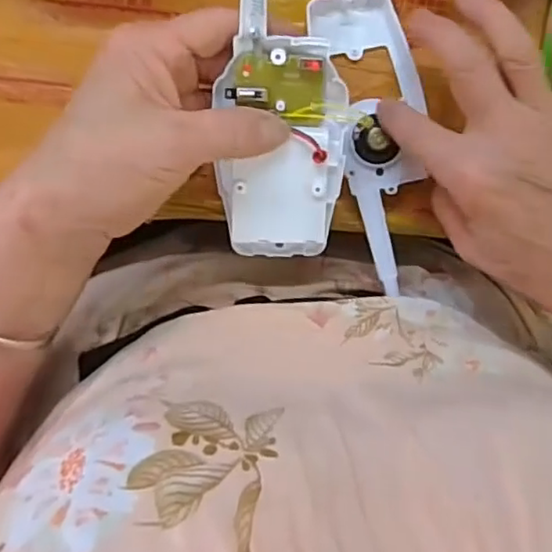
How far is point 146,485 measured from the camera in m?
0.223

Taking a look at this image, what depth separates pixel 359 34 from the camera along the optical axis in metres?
0.331

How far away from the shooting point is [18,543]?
22.2 centimetres

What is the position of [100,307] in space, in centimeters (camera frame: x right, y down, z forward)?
(-9.5, 1.3, 36.7)

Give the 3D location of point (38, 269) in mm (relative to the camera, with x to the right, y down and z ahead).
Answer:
(-95, -6, 270)

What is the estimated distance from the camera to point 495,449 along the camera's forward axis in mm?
225

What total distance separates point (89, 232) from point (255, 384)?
0.094m

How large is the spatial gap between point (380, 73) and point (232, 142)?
0.126m

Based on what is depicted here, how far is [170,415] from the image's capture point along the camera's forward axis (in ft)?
0.809

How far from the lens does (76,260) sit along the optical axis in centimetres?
28.1

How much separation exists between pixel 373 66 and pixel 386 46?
0.014 m

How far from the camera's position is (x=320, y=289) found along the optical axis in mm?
352

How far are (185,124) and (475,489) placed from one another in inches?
6.74

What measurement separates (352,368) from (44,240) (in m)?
0.142

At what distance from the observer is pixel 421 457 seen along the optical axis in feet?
0.754

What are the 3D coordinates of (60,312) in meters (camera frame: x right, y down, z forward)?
(-0.094, 0.013, 0.299)

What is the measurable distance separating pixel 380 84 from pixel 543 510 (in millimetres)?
230

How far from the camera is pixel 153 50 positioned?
9.95 inches
